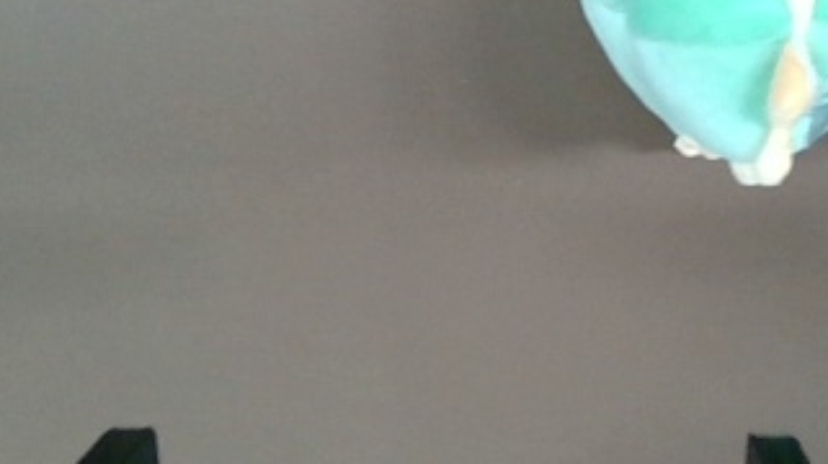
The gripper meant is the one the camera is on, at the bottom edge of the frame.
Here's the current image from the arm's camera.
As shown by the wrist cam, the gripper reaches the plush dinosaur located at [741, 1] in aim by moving up.
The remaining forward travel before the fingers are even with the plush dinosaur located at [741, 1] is one hundred ninety-two millimetres.
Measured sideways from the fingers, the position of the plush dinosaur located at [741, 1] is eighty-seven millimetres to the right.
